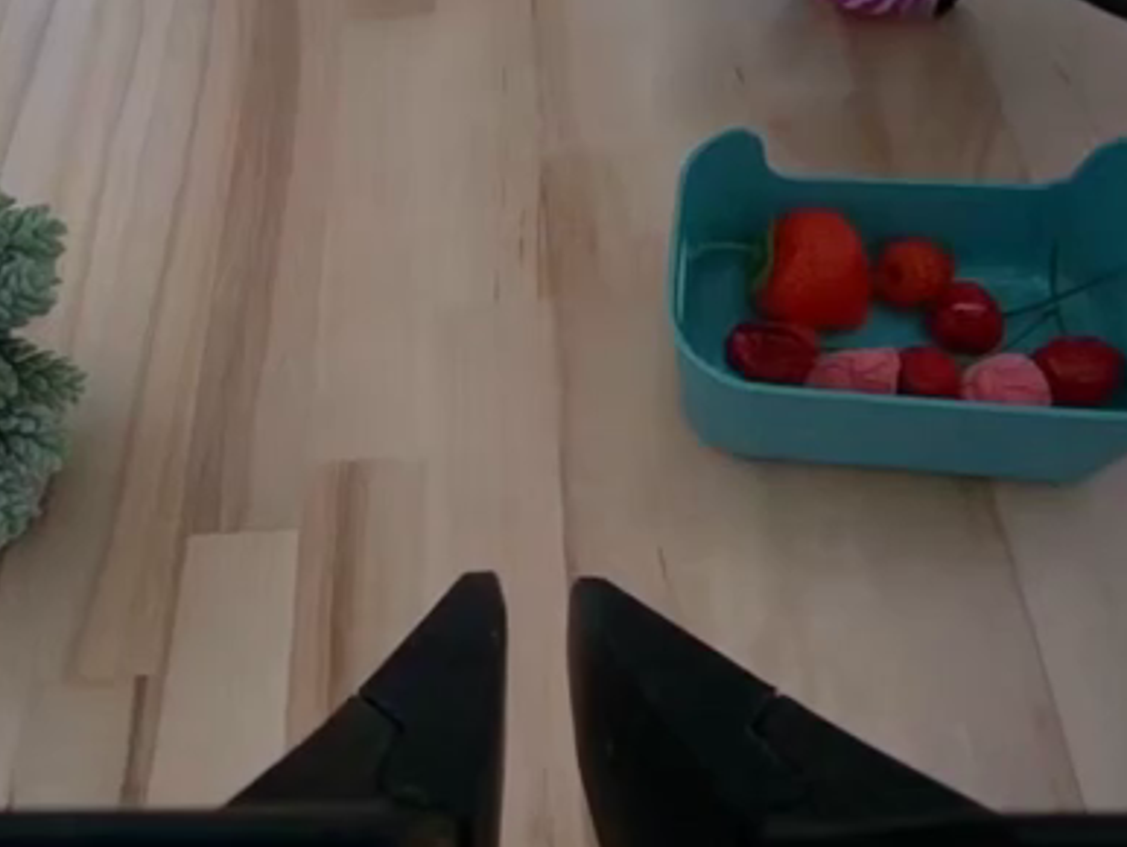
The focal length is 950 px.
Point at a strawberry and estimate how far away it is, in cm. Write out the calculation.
Location: (813, 293)
Edge pixels: (813, 208), (813, 328)
Size in the image = 328 - 208 = 120 px
Real size ≈ 4.1 cm
Distance = focal length * real size / size in the image = 950 * 4.1 / 120 = 32.5 cm
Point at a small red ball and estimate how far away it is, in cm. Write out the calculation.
Location: (769, 346)
Edge pixels: (725, 347), (815, 356)
Size in the image = sqrt((815 - 725)^2 + (356 - 347)^2) = 90 px
Real size ≈ 2.9 cm
Distance = focal length * real size / size in the image = 950 * 2.9 / 90 = 30.6 cm
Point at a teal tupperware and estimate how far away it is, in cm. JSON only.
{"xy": [1093, 232], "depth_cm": 30.5}
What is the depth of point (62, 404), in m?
0.306
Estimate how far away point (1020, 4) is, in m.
0.406
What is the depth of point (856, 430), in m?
0.283
